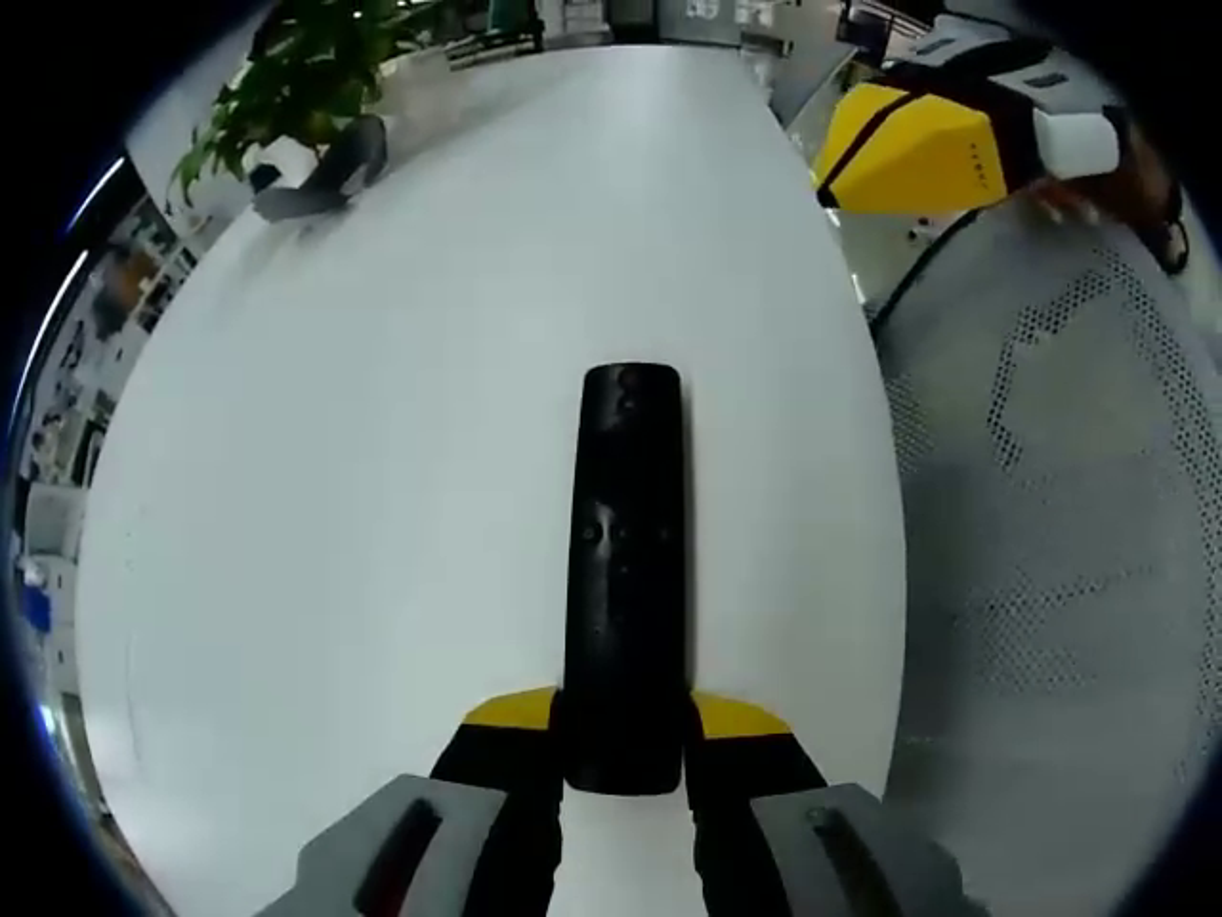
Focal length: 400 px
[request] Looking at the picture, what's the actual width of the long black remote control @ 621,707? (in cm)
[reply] The long black remote control @ 621,707: about 3.3 centimeters.
